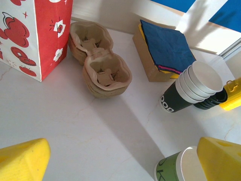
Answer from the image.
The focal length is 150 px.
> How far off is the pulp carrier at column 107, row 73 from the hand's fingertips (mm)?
about 311 millimeters
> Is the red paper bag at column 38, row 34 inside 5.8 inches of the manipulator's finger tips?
no
